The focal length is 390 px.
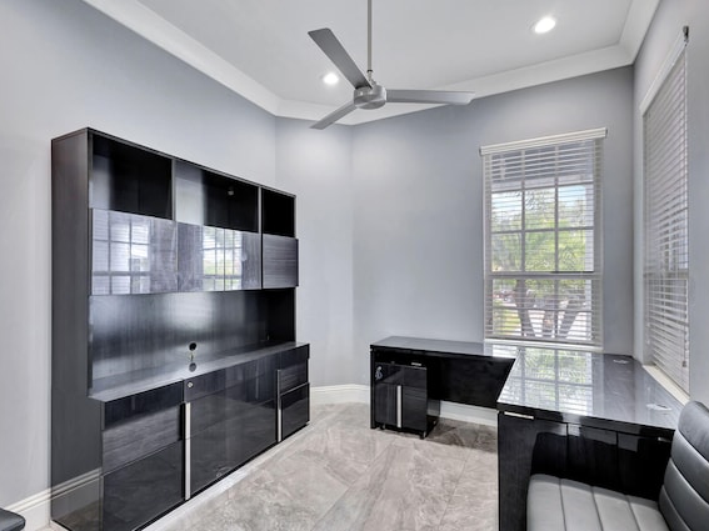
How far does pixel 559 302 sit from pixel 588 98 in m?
1.75

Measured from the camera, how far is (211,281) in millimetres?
2836

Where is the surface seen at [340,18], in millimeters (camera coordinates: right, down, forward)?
(-102, -1781, 2829)

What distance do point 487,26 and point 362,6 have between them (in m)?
0.96

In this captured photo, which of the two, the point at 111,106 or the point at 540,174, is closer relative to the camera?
the point at 111,106

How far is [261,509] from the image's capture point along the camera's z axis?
7.74ft

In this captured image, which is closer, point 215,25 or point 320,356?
point 215,25

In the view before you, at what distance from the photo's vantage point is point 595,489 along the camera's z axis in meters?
1.74

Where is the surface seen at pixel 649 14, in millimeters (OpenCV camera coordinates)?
(1908, -1627, 2595)

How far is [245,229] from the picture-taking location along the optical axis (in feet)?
11.3

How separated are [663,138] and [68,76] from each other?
12.1 ft

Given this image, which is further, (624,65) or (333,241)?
(333,241)

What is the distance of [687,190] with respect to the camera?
6.57ft

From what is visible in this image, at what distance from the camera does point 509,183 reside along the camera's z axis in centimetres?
365

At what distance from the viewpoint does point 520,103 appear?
3.62m

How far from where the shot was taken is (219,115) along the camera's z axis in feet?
11.5

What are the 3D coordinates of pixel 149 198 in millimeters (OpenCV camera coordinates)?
(-1420, -466, 2684)

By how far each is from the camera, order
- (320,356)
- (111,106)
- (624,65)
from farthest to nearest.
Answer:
(320,356) → (624,65) → (111,106)

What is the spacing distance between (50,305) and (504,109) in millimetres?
3851

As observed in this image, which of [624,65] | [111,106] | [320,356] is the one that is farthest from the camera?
[320,356]

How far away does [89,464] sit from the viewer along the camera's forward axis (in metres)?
2.01

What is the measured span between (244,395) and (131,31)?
2696 mm

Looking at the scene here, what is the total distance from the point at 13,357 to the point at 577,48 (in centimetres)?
443
